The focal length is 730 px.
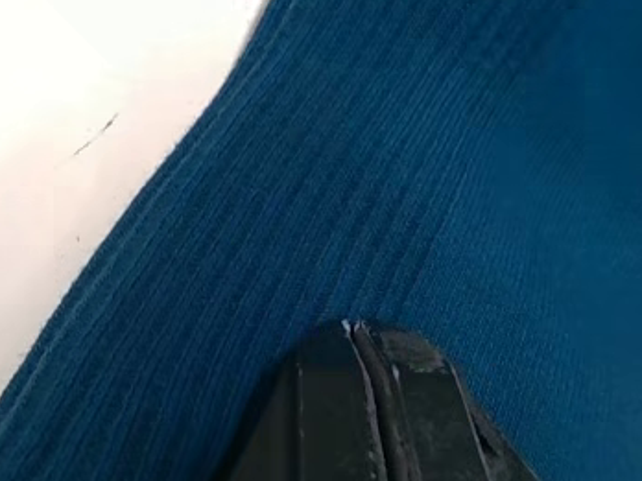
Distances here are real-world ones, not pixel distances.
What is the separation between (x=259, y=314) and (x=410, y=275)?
2.3cm

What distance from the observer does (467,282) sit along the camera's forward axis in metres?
0.103

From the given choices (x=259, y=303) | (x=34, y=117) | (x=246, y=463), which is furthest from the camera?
(x=34, y=117)

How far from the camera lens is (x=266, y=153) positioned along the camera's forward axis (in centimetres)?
10.1

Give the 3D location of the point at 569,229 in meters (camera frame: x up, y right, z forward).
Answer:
(0.002, 0.038, 0.115)

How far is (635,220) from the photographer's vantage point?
0.396 ft

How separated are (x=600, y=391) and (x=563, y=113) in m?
0.045

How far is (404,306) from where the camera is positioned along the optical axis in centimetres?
9.8

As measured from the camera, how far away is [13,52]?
12.5cm

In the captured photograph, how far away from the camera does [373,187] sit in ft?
0.344

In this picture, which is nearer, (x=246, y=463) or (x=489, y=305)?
(x=246, y=463)

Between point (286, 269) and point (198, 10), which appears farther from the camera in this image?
point (198, 10)

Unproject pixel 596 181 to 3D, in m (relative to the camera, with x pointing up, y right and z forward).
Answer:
(0.009, 0.045, 0.120)

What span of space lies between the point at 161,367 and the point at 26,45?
0.243ft

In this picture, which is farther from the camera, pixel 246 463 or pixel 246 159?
pixel 246 159

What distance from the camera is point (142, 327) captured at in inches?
3.30

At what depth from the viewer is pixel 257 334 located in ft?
0.291

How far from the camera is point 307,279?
0.095 meters

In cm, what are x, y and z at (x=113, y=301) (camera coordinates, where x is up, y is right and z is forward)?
(-0.7, -2.5, 8.5)

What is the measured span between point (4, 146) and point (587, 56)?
9.6cm

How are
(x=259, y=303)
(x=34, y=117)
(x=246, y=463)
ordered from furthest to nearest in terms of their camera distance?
(x=34, y=117), (x=259, y=303), (x=246, y=463)

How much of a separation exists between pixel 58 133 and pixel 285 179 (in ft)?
0.139

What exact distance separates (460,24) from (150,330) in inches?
2.74
